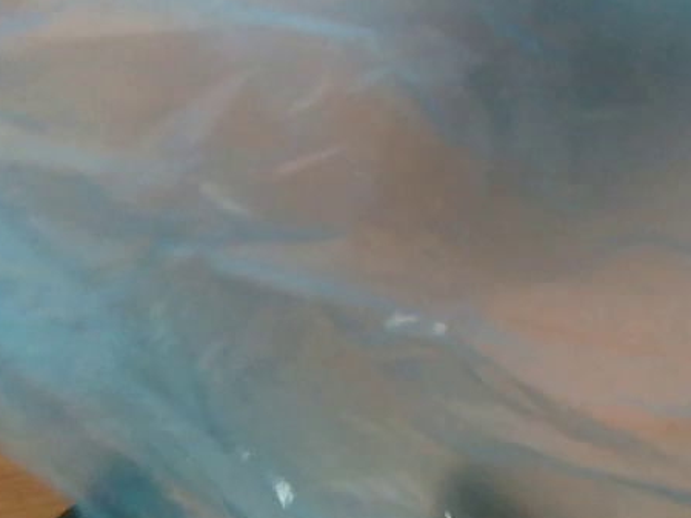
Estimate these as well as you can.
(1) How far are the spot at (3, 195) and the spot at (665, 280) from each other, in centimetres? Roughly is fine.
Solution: 24
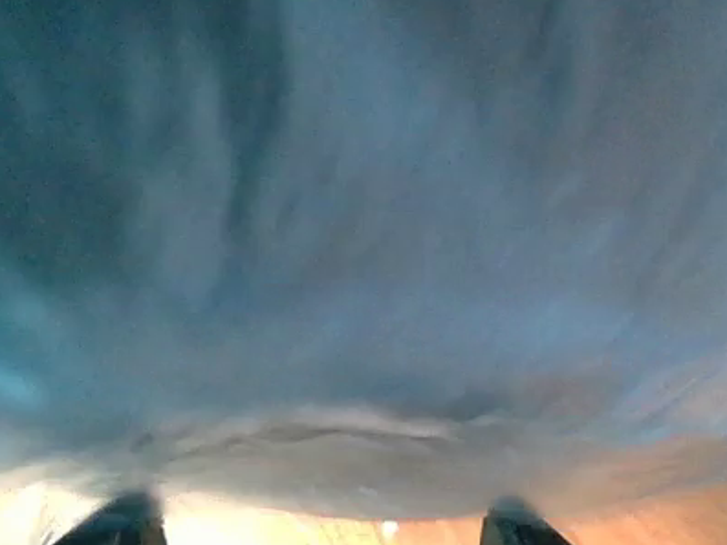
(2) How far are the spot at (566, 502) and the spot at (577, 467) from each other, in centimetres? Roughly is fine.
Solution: 1
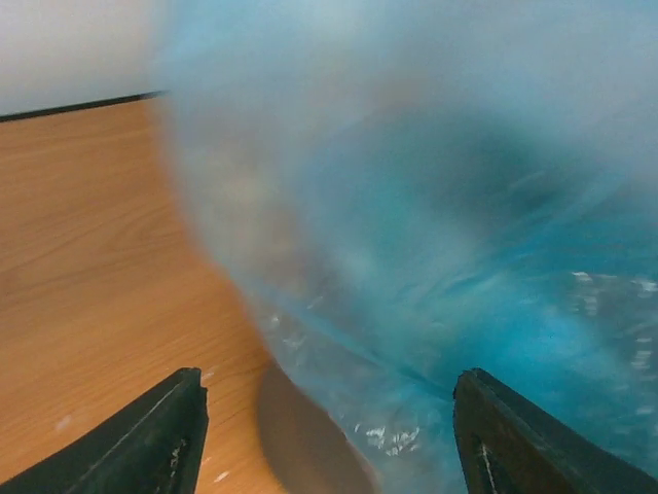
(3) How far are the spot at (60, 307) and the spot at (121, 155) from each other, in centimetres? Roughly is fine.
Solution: 20
